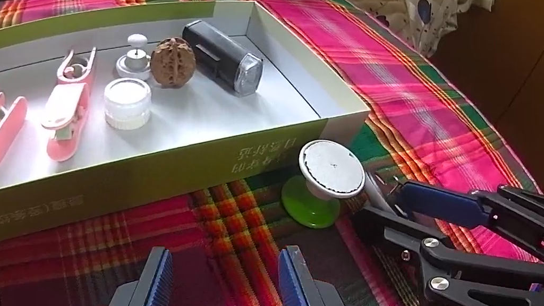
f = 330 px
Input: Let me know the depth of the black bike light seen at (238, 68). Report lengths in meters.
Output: About 0.198m.
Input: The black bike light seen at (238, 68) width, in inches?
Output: About 1.1in.
